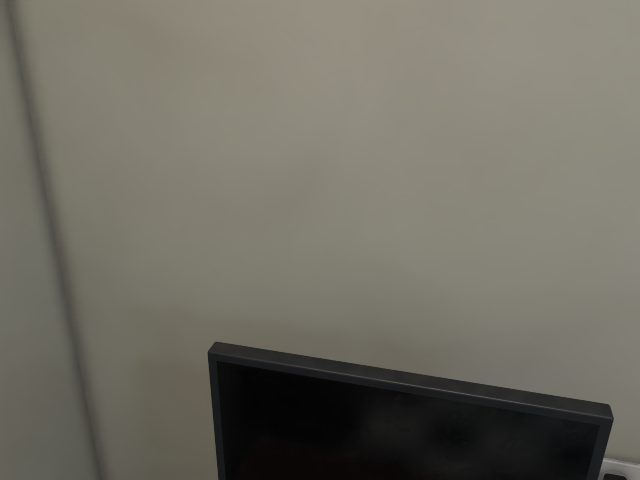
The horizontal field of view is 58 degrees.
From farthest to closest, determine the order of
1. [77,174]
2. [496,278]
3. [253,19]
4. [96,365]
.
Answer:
[96,365] > [77,174] > [496,278] > [253,19]

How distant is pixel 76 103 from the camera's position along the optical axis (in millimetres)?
967

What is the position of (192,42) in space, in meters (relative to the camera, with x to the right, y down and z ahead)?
(-0.192, -0.297, 0.875)

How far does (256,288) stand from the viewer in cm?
102.1

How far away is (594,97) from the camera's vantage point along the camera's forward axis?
766mm

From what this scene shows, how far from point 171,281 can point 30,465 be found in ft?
1.458

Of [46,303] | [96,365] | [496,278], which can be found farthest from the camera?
[96,365]

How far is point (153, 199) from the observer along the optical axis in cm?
100.3

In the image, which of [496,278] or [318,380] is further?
[496,278]

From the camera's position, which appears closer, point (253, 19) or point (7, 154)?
point (253, 19)

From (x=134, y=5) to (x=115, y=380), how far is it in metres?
0.735

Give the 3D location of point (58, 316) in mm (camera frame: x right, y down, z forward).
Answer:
(-507, 148, 1126)

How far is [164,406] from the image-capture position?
119.4cm

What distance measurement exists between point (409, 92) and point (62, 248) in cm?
70.8

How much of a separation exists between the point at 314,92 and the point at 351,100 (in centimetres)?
5.7

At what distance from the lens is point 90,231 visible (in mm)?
1065

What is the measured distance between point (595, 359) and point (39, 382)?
980 mm

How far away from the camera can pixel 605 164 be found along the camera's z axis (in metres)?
0.795

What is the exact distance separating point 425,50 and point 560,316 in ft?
1.484

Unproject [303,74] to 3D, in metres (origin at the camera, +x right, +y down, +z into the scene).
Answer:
(-0.024, -0.242, 0.851)

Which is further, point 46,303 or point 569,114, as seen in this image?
point 46,303

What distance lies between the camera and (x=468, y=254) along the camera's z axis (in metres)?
0.896

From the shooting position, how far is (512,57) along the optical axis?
0.772m
